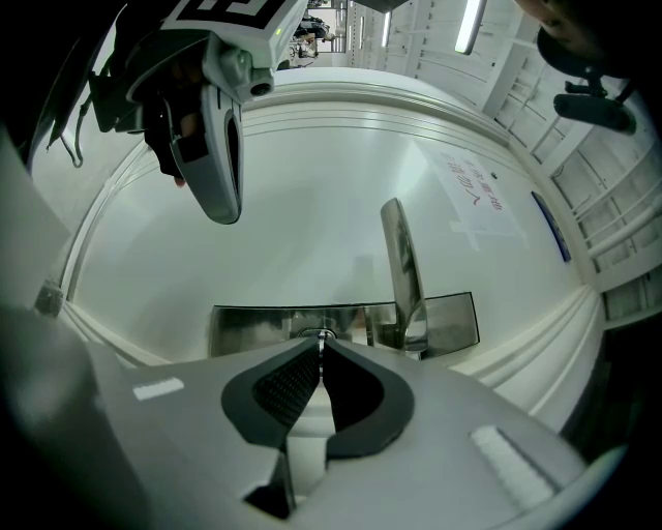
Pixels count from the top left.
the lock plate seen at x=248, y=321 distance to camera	15.7 centimetres
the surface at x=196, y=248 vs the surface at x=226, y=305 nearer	the surface at x=226, y=305
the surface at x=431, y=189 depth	24.8 centimetres
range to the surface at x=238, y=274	18.1 centimetres
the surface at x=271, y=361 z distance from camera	7.2 centimetres
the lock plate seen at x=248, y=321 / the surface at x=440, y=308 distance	22.7 centimetres
